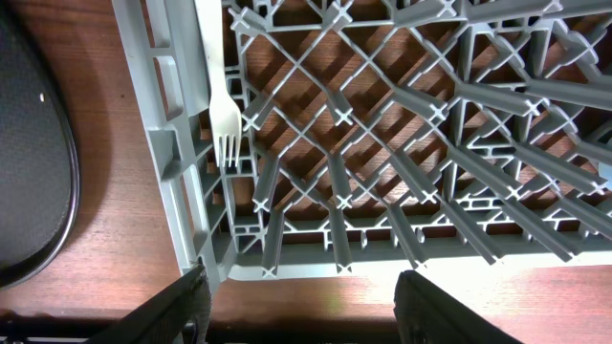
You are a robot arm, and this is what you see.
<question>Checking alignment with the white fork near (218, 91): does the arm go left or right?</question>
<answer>Confirmed: left.</answer>
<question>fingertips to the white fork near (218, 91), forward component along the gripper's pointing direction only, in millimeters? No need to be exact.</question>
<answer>Something like 164 millimeters.</answer>
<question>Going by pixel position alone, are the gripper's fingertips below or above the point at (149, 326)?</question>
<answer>The gripper's fingertips appear above the point at (149, 326) in the shot.</answer>
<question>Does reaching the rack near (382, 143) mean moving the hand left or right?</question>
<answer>Confirmed: right.</answer>
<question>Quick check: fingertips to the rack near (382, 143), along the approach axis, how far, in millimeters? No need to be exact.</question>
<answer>About 174 millimeters.</answer>
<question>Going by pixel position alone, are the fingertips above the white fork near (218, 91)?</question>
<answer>No.</answer>
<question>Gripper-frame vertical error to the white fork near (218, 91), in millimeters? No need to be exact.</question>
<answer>Roughly 30 millimeters up.</answer>
